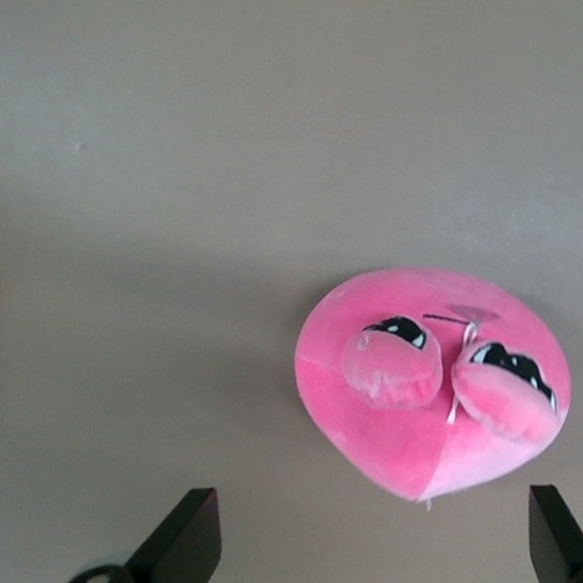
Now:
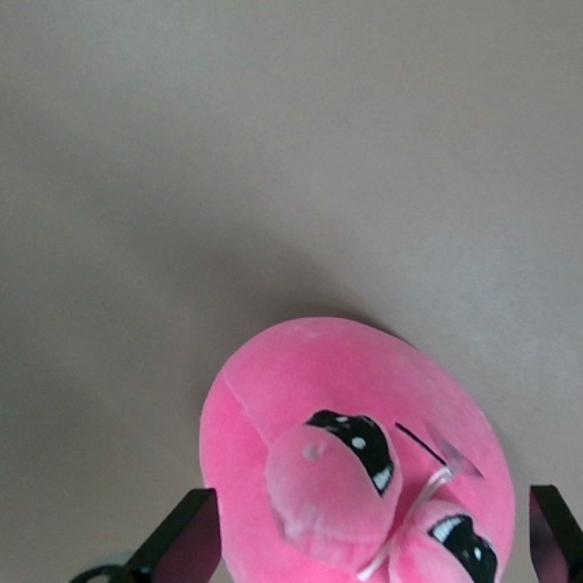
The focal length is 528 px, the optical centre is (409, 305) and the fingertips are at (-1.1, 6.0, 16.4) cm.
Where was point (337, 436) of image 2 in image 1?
[376, 330]
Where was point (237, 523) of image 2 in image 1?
[357, 439]
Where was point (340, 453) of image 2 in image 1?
[381, 336]
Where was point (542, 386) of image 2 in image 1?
[537, 245]
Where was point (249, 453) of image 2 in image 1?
[338, 388]
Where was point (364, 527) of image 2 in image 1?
[418, 369]
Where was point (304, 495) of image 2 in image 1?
[370, 368]
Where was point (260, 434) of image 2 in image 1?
[337, 371]
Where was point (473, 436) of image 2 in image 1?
[489, 300]
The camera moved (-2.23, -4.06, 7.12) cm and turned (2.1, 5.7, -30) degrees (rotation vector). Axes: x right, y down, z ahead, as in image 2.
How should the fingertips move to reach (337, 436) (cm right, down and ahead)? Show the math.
Match in image 1: (376, 330)
Lens distortion: small
With the camera's turn undone = (376, 330) rotated by (-2.1, -5.7, 30) degrees = (312, 315)
Disparity in y = 315 - 436 = -121 px
Pixels from centre = 315 - 305 = 10 px
Depth = (focal length * move down - pixels from centre * move ahead) / disparity = (528 * (-4.06) - 10 * 7.12) / (-121) = (-2143.68 - 71.2) / (-121) = -2214.88 / (-121) = 18.3 cm
Right of the camera = (x - centre x) * depth / focal length = (337 - 409) * 18.3 / 528 = -2.5 cm
Down from the camera = (y - centre y) * depth / focal length = (436 - 305) * 18.3 / 528 = 4.5 cm
Offset = (right, down, depth) - fingertips = (-2.5, 4.5, 18.3) - (-1.1, 6.0, 16.4) = (-1.4, -1.5, 1.9) cm
Between the fingers? no
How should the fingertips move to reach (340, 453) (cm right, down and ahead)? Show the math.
Match in image 1: (381, 336)
Lens distortion: small
With the camera's turn undone = (381, 336) rotated by (-2.1, -5.7, 30) degrees = (313, 323)
Disparity in y = 323 - 453 = -130 px
Pixels from centre = 323 - 305 = 18 px
Depth = (focal length * move down - pixels from centre * move ahead) / disparity = (528 * (-4.06) - 18 * 7.12) / (-130) = (-2143.68 - 128.16) / (-130) = -2271.84 / (-130) = 17.5 cm
Right of the camera = (x - centre x) * depth / focal length = (340 - 409) * 17.5 / 528 = -2.3 cm
Down from the camera = (y - centre y) * depth / focal length = (453 - 305) * 17.5 / 528 = 4.9 cm
Offset = (right, down, depth) - fingertips = (-2.3, 4.9, 17.5) - (-1.1, 6.0, 16.4) = (-1.2, -1.1, 1.1) cm
Between the fingers? maybe
